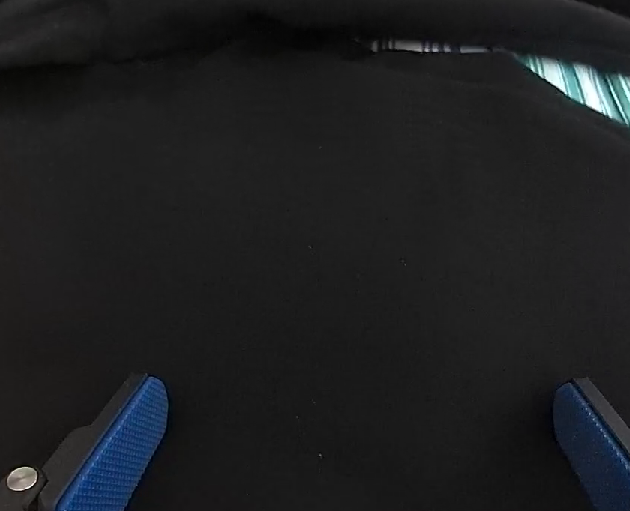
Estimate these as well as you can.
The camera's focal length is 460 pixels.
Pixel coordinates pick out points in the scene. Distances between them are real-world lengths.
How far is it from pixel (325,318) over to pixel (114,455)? Measured in 3D, the distance from pixel (325,318) to pixel (114,455) is 55 millimetres.
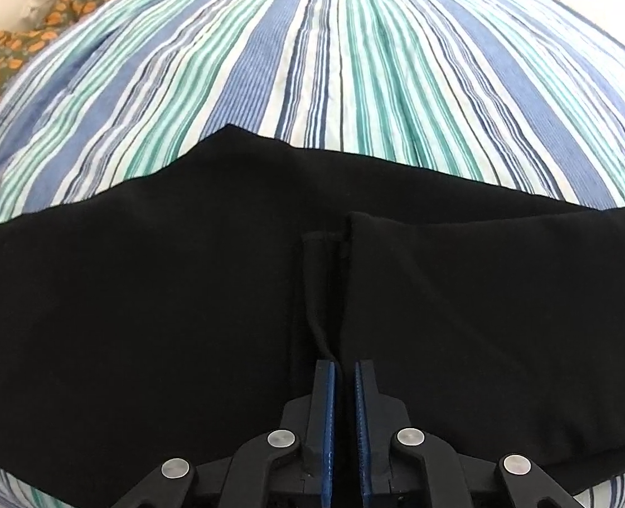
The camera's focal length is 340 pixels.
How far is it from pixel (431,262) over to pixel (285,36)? Measured in 3D, the distance from pixel (431,262) to pixel (285,36) is 387 millimetres.
